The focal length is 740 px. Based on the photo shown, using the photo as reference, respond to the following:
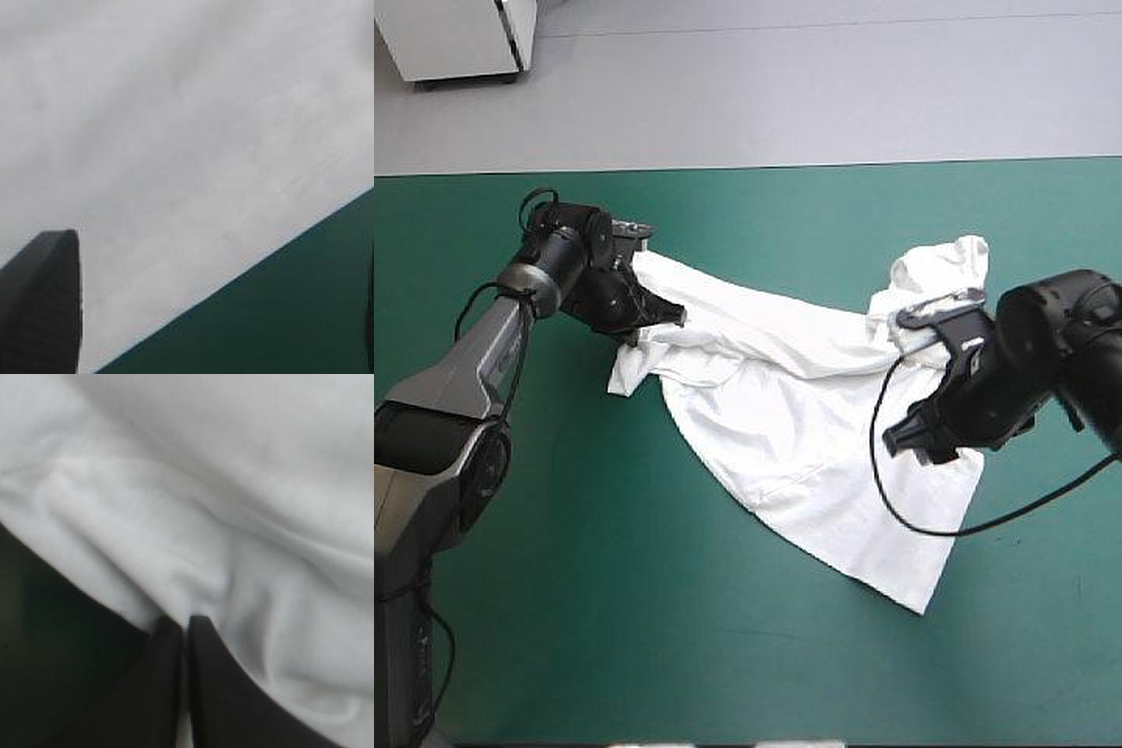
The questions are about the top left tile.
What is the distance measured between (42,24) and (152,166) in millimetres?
58

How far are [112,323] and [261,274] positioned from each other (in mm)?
54

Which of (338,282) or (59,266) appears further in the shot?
(338,282)

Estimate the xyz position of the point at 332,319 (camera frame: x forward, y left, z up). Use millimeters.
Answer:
(255, -49, -44)

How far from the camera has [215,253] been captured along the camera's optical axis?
24.9cm

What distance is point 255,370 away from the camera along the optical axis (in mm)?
263

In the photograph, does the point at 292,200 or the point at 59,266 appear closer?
the point at 59,266

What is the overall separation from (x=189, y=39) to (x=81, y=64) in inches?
1.41

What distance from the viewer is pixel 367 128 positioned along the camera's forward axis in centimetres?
23.6

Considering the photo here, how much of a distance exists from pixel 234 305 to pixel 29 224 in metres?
0.074

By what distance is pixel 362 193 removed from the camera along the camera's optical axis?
24.2 cm

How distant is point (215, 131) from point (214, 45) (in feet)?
0.091

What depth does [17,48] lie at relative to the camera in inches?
9.39

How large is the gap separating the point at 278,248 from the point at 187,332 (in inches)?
1.70

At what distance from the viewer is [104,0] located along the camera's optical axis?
0.232m

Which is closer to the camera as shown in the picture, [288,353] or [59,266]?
[59,266]

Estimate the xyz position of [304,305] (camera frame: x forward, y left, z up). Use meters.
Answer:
(0.255, -0.039, -0.039)

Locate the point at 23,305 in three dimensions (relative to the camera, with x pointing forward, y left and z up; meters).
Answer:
(0.096, 0.020, -0.014)

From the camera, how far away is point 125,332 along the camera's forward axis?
0.262 metres

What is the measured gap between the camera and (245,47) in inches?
9.10

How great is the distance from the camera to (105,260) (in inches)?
9.99
